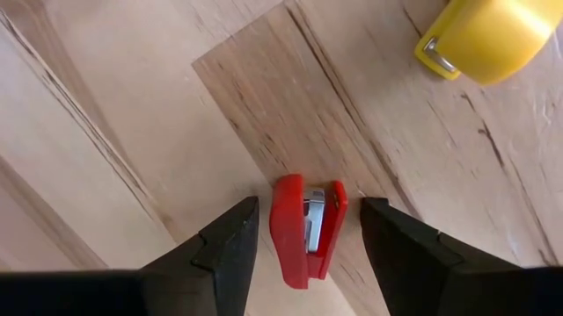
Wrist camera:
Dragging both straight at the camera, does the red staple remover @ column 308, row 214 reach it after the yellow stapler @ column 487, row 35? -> Yes.
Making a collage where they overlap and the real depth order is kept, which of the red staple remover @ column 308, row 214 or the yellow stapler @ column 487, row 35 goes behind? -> The red staple remover.
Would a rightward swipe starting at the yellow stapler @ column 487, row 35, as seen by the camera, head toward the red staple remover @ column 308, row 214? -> No.
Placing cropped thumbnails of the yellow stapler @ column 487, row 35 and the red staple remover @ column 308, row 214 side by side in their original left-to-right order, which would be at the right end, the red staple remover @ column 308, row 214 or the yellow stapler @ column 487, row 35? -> The yellow stapler.
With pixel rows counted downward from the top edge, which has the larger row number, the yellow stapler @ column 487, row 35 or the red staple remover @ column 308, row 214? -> The red staple remover.
